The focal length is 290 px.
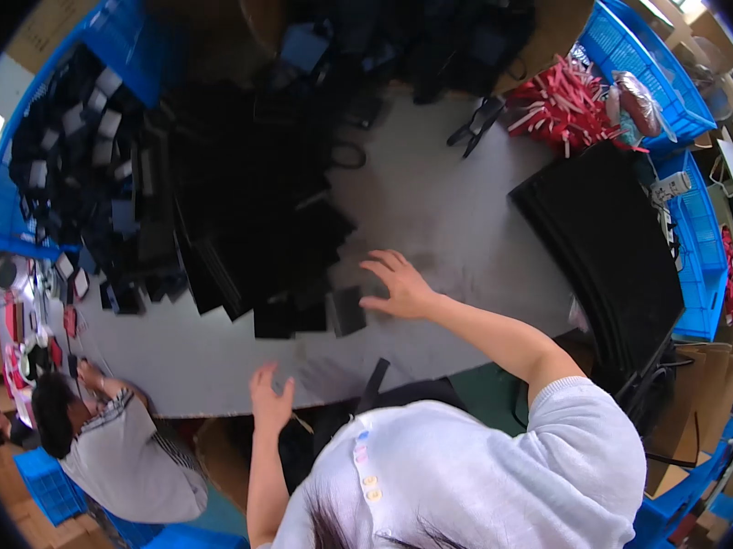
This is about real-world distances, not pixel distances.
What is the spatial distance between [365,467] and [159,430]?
0.978 meters

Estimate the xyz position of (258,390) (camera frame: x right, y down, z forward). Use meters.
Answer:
(-0.185, 0.196, 0.430)

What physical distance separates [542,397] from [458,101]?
0.709 meters

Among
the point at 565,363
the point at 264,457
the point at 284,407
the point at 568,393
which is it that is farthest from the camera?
the point at 284,407

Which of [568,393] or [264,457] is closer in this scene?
[568,393]

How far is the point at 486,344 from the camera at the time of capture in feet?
1.239

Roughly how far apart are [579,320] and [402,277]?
492 mm

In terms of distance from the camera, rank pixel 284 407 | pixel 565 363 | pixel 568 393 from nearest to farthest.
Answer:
pixel 568 393 < pixel 565 363 < pixel 284 407

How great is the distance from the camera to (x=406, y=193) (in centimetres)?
63.8

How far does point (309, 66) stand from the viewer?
0.496 m

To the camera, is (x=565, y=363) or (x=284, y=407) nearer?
(x=565, y=363)

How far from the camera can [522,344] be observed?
1.124ft

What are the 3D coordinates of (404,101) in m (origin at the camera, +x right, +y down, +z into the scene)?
(0.096, -0.455, 0.638)

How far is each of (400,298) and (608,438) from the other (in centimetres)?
36.1

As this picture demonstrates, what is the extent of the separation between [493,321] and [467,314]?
0.042 metres

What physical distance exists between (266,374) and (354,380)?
20.0 centimetres

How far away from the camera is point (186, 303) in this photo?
0.612 meters

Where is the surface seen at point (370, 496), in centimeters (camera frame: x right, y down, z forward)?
(0.1, 19.8, 19.7)

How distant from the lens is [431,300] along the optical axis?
43.8 cm

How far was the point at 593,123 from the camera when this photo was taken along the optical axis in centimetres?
49.6

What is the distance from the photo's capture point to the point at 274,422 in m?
0.397

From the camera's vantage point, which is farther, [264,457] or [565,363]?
[264,457]

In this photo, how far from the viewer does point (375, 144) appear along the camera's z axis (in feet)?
2.108
